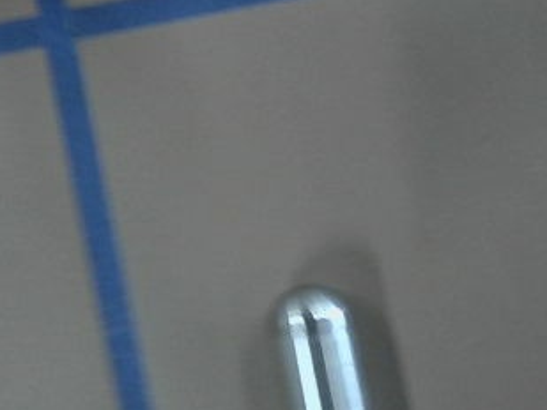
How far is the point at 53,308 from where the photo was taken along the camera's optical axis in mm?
312

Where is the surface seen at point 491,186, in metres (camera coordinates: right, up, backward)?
(0.078, 0.007, -0.293)

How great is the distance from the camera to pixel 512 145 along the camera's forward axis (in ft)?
0.955

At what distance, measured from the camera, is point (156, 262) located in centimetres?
30.7

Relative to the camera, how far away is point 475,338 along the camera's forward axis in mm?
296

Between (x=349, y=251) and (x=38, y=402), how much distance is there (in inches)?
5.02

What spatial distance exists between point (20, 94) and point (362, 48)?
12.7 cm

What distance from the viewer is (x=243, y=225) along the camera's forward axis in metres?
0.303

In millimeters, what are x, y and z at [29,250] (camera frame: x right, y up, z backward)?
(-90, -16, -312)

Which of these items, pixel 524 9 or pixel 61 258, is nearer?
pixel 524 9

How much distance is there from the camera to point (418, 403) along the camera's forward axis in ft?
0.978

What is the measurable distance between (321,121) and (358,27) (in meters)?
0.037

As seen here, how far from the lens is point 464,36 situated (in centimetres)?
29.1

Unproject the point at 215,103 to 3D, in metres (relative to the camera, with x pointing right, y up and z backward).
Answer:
(-0.021, 0.037, -0.301)

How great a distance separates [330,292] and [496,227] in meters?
0.064

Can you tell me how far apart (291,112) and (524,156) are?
0.282 feet

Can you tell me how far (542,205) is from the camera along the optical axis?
0.955ft

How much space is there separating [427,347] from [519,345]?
0.033m

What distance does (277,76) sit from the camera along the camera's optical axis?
0.298 meters
